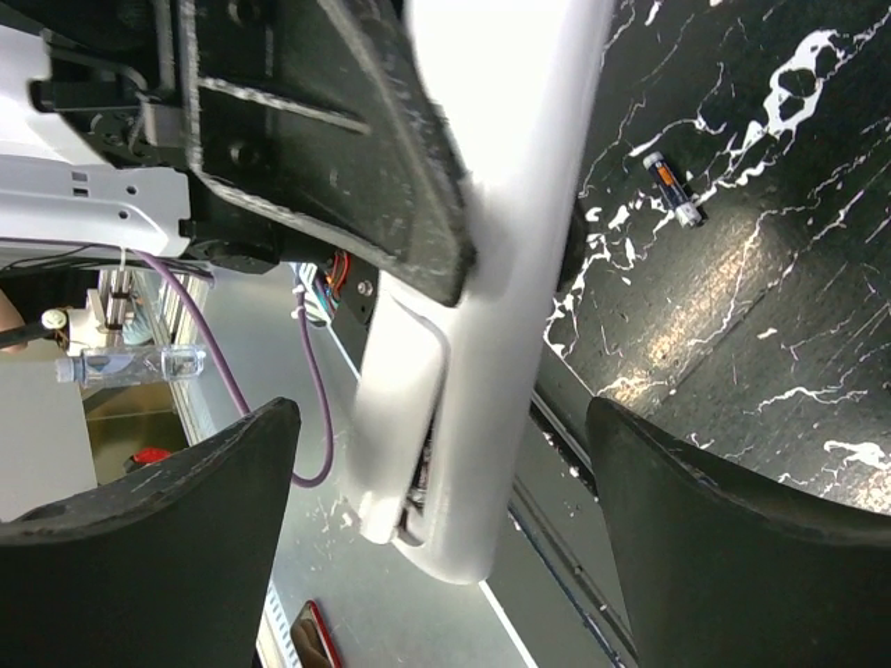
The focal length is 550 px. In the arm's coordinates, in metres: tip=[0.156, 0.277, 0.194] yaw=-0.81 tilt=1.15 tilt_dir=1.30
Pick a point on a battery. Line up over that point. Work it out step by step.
Battery: at (675, 198)
Going straight down, the gripper lands at: (444, 410)
Error right in the image ~ -0.016 m (measured parallel to the ground, though from here the point appears right of the landing spot)
Error up in the image ~ 0.094 m
Image right, in the arm's axes = (cos(yaw), sin(yaw)) = (cos(-0.81), sin(-0.81)) = (0.689, -0.724)
Image up, in the arm's axes = (-sin(yaw), cos(yaw)) = (0.724, 0.689)
Move = error right * image right + error up * image up = -0.016 * (0.689, -0.724) + 0.094 * (0.724, 0.689) = (0.057, 0.076) m
Goal = tip + move = (0.156, 0.277) + (0.057, 0.076) = (0.213, 0.353) m
Distance to move = sqrt(0.057**2 + 0.076**2) = 0.095 m
Lined up to begin with (within 0.02 m)? 0.095 >= 0.02, so no
